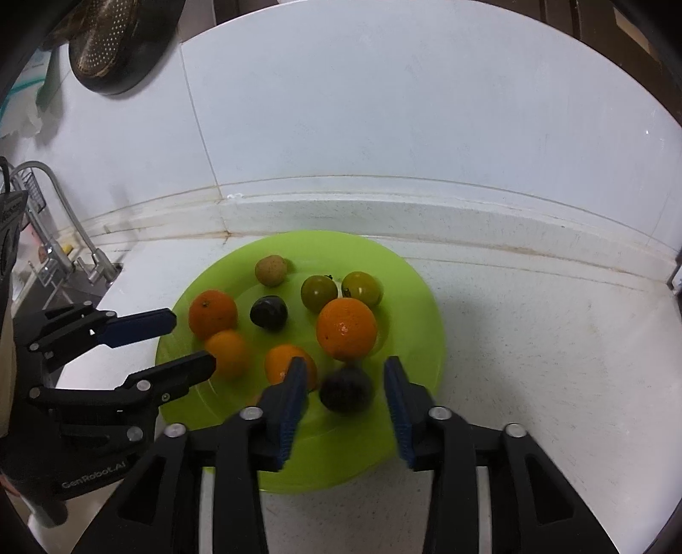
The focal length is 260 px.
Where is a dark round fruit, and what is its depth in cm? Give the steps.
Position in the image: (268, 314)
Opposite edges: (263, 327), (277, 296)
Span in the image = sqrt((277 - 263)**2 + (327 - 296)**2) = 34 px
Physical span ~ 2.5 cm
Distance = focal length * physical span / span in the image = 260 * 2.5 / 34 = 19.1 cm
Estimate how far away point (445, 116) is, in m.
0.17
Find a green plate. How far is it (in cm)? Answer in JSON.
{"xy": [335, 447], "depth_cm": 12.6}
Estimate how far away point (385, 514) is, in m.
0.11
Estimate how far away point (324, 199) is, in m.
0.24
